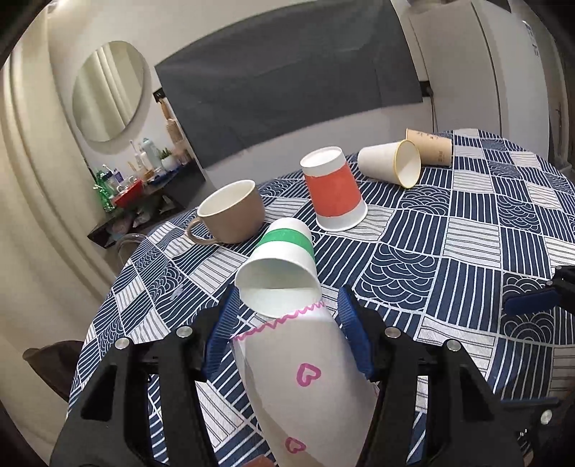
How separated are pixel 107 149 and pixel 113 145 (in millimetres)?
51

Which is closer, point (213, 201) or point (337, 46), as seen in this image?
point (213, 201)

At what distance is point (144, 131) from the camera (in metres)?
0.856

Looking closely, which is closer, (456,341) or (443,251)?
(456,341)

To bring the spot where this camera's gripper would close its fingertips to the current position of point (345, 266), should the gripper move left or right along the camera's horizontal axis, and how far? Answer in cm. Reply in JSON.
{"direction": "right", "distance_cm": 6.3}

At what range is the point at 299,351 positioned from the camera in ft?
0.250

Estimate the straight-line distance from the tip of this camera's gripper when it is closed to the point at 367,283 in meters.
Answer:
0.107

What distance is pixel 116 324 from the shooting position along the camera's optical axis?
27.0 cm

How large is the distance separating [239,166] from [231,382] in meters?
0.981

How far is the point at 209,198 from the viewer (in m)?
0.350

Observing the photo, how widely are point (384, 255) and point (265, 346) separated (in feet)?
0.596

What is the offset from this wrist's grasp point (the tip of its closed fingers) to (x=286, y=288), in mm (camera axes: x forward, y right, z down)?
(99, 0, 23)

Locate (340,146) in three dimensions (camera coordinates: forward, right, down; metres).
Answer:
(0.960, 0.252, -0.413)

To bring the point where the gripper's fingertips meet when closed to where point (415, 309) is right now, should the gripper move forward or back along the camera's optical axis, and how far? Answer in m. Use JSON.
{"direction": "forward", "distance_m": 0.029}

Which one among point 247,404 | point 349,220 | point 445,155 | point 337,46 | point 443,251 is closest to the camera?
point 247,404

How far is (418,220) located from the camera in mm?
239

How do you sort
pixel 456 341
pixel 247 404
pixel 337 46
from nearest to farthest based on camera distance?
pixel 456 341 < pixel 247 404 < pixel 337 46

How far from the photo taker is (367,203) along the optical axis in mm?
305

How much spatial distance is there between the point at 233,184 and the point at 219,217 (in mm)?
90

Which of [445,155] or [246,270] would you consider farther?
[445,155]

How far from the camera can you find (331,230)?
284mm

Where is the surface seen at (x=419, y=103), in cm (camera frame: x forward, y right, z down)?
(81.8, 66.6, -65.1)

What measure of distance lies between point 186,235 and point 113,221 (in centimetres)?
79.2

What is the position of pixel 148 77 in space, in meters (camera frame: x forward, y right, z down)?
(0.709, -0.670, -0.762)

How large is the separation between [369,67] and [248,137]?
65.6 cm

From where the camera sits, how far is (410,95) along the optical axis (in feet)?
2.619

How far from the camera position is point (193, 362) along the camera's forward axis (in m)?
0.062
